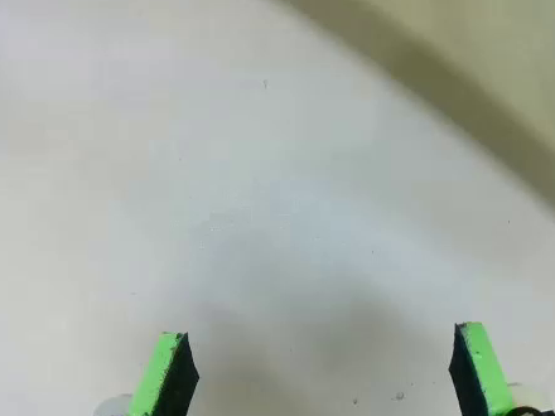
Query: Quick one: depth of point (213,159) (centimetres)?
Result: 25.2 centimetres
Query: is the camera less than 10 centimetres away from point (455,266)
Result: nope
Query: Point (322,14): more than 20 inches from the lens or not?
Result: nope
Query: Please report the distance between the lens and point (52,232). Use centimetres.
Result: 24.5 centimetres
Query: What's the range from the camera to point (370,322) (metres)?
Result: 0.246 metres
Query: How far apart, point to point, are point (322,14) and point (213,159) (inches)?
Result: 4.4 inches
